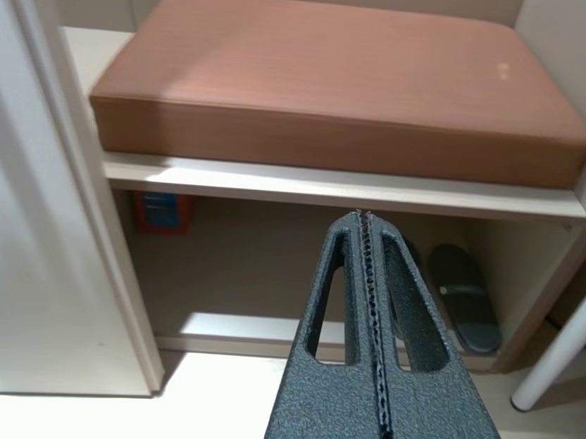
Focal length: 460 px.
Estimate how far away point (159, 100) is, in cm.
58.9
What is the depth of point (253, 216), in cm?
108.9
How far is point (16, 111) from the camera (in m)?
0.435
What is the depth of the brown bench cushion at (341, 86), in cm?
66.1
